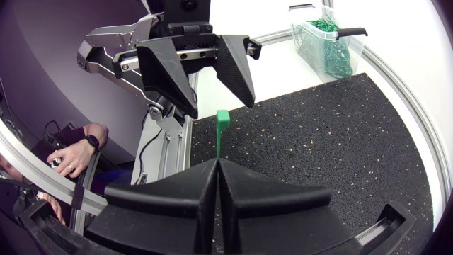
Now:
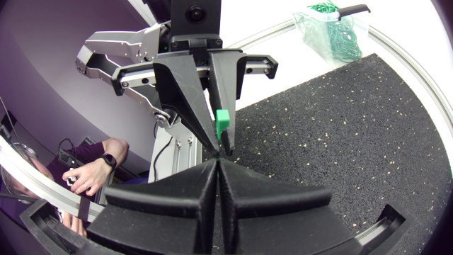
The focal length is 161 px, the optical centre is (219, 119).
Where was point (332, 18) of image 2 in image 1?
[330, 37]
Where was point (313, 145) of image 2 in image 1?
[299, 150]
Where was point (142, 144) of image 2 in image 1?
[124, 135]
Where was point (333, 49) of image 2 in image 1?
[325, 64]
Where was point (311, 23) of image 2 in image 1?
[309, 37]
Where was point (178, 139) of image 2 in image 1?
[167, 132]
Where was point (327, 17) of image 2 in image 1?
[326, 35]
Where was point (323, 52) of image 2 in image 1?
[316, 66]
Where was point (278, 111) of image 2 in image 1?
[268, 116]
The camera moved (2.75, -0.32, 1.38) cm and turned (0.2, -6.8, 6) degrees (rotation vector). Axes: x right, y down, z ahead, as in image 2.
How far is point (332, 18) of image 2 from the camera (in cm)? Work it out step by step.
Same point in image 1: (330, 37)
Lens distortion: too large to triangulate
Estimated depth: about 22.3 cm
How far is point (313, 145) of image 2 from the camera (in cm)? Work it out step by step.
Same point in image 1: (299, 150)
Lens distortion: too large to triangulate
Estimated depth: about 27.2 cm
